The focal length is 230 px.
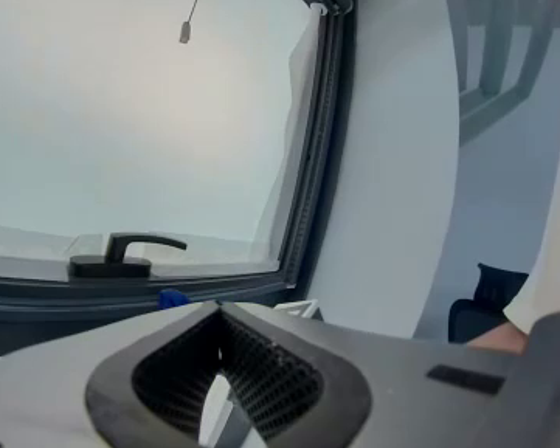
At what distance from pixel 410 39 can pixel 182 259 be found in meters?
0.739

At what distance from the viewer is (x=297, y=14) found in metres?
0.486

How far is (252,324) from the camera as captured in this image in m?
0.092

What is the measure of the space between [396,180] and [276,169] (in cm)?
26.7

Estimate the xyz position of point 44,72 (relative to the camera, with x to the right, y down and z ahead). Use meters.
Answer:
(-0.271, -0.176, 0.149)

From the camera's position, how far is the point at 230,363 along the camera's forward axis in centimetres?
10.2

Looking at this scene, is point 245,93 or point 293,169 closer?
point 245,93

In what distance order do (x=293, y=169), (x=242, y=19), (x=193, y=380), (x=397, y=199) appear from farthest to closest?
(x=293, y=169)
(x=397, y=199)
(x=242, y=19)
(x=193, y=380)

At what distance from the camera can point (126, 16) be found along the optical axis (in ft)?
0.659

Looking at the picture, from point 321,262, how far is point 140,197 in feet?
1.439

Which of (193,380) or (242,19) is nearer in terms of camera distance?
(193,380)

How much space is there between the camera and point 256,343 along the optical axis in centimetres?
8.6

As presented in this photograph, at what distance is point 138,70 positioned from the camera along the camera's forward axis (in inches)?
9.65

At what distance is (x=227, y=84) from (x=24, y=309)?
0.461 m

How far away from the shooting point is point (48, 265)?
21.0 centimetres

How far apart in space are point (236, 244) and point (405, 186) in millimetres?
381

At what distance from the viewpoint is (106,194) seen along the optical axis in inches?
10.37

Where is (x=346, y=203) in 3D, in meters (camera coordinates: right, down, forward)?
(0.158, -0.045, 0.566)

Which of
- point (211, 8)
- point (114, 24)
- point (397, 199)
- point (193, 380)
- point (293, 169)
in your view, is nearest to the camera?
point (193, 380)

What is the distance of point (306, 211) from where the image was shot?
0.567 metres

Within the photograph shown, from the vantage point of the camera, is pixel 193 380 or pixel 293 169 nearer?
pixel 193 380

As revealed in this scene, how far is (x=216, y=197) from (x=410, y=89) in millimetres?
507

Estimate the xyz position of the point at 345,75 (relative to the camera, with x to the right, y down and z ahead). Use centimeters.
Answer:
(19.2, -38.4, 55.8)
